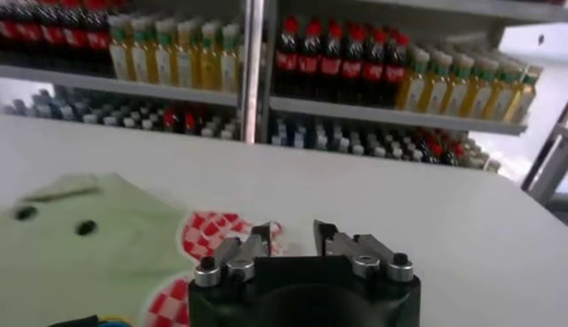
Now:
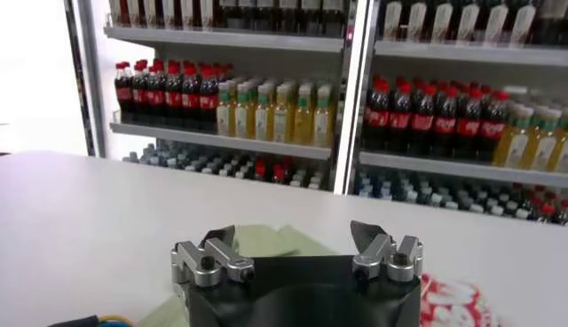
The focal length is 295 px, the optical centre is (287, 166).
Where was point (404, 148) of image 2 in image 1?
[313, 93]
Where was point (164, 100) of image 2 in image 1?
[43, 37]
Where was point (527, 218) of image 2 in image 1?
[422, 159]
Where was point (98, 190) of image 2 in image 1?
out of view
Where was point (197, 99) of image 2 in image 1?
[84, 37]
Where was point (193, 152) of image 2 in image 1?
[96, 99]
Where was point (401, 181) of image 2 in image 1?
[315, 127]
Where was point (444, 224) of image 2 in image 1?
[303, 165]
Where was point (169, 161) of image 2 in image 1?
[63, 110]
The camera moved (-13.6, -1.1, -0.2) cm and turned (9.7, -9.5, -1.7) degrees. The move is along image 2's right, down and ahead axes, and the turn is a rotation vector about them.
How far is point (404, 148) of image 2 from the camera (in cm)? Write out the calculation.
Same point in image 1: (313, 93)
Lens distortion: small
With the camera's turn undone = (313, 93) rotated by (-9.7, 9.5, 1.7) degrees = (364, 145)
Disparity in x = 364 − 404 = -40 px
Pixels from centre = 364 − 287 = 77 px
Depth = (focal length × move right − pixels from centre × move ahead) ÷ disparity = (295 × (-13.6) − 77 × (-0.2)) ÷ (-40) = (-4012 − (-15.4)) ÷ (-40) = -3996.6 ÷ (-40) = 99.9 cm
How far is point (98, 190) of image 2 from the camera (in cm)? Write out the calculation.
Same point in image 1: out of view, so can't triangulate
Estimated depth ≈ 46.6 cm
